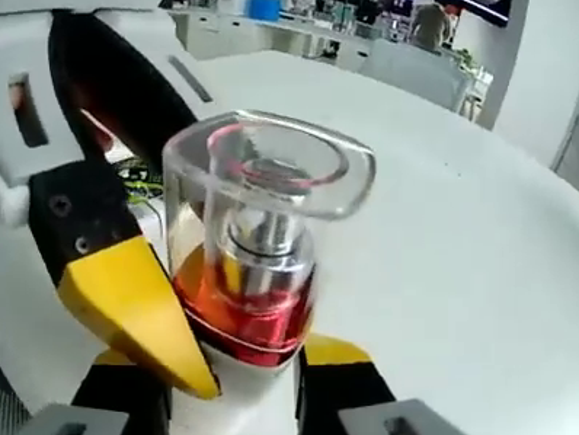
Q: The spot at pixel (290, 41) from the spot at pixel (444, 258), distance? Report lengths in cm. Just the number.
A: 293.7
Q: I wonder if the spot at pixel (386, 310) is further away from the camera than the spot at pixel (12, 140). Yes or no?
A: yes
Q: What's the depth to the spot at pixel (290, 426)? Report lengths in cm. Just the number.
A: 15.6
Q: Depth comparison between the spot at pixel (290, 41) and the spot at pixel (118, 195): which is farther?
A: spot at pixel (290, 41)
